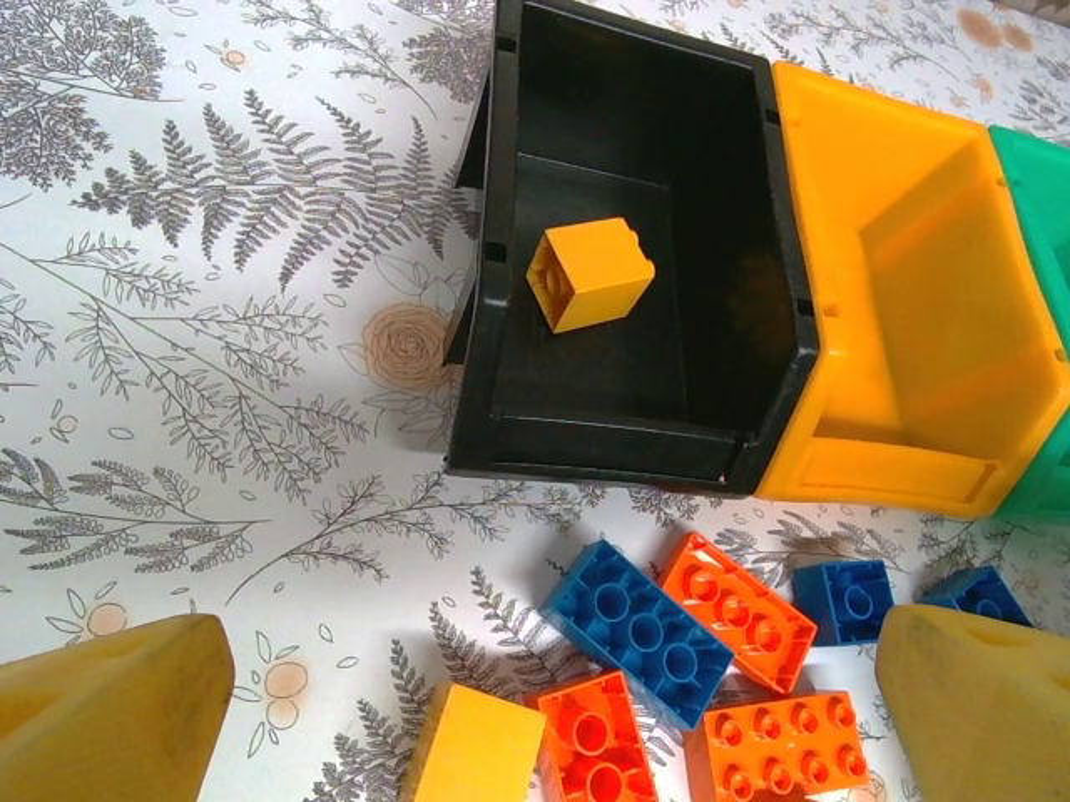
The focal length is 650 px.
(1) If the yellow brick @ 477,744 were nudged slightly to the left from the camera's view, would the yellow brick @ 477,744 and the long blue brick @ 644,627 end up further apart or closer together?
Solution: further apart
(2) The arm sets a ruler down so it separates the long blue brick @ 644,627 from the yellow brick @ 477,744. Which side of the ruler is the yellow brick @ 477,744 on in the image, right or left?
Solution: left
(3) In image coordinates where y increases downward, which object has the bigger y value: the long blue brick @ 644,627 or the red-orange brick @ 592,749?
Solution: the red-orange brick
